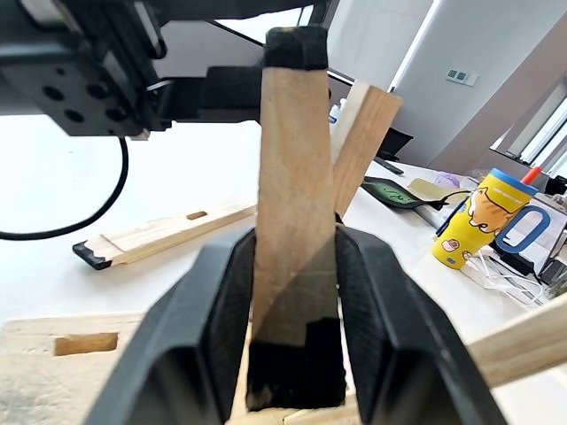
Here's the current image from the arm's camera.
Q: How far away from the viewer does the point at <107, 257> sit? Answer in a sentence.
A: In camera coordinates, the point at <107, 257> has a depth of 251 mm.
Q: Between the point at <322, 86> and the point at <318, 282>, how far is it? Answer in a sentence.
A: The actual distance between the point at <318, 282> and the point at <322, 86> is close to 77 mm.
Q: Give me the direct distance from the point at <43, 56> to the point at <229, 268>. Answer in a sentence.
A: The distance of the point at <43, 56> from the point at <229, 268> is about 115 mm.
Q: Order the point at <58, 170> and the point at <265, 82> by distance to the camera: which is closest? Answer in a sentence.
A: Comparing the point at <58, 170> and the point at <265, 82>, the smaller distance from the camera belongs to the point at <265, 82>.
